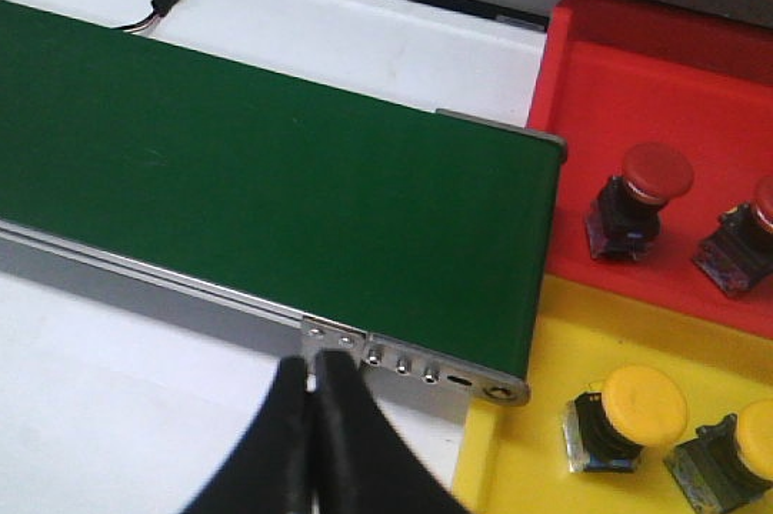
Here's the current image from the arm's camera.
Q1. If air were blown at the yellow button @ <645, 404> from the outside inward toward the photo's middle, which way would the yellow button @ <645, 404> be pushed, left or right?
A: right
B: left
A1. B: left

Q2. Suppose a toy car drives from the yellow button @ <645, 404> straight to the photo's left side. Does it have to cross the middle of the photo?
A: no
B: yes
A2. B: yes

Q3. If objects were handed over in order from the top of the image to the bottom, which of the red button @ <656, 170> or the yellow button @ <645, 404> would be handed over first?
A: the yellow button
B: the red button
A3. B: the red button

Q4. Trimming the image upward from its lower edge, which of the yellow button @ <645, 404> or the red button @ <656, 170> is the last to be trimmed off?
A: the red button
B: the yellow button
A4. A: the red button

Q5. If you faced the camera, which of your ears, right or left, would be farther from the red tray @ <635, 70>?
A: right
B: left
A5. A: right

